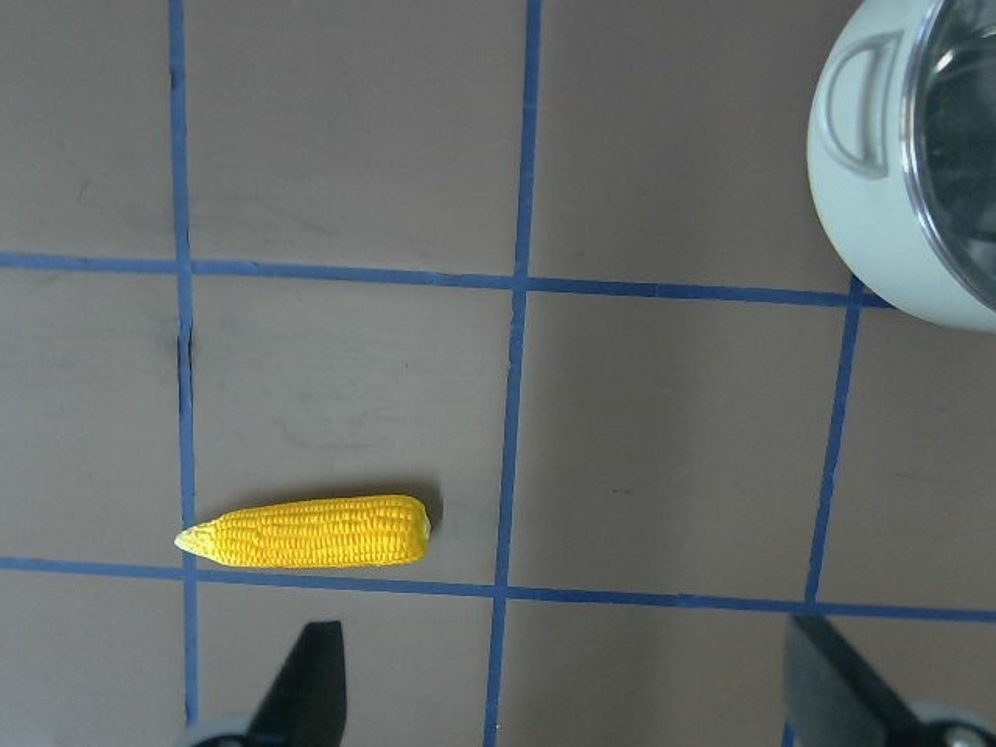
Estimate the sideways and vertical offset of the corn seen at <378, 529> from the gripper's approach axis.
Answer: Left 9.8 cm, down 8.4 cm
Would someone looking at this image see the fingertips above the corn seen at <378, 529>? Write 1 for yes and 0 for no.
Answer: 0
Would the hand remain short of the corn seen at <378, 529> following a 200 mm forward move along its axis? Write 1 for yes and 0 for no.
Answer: 1
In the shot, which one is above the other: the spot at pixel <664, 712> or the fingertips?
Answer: The fingertips
